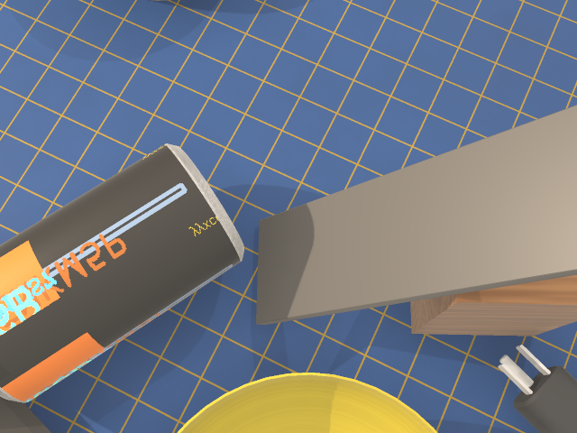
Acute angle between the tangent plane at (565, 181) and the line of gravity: 38°
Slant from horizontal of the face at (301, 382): 64°
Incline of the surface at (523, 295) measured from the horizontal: 0°
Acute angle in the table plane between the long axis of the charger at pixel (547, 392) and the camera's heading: 44°
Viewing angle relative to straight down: 17°
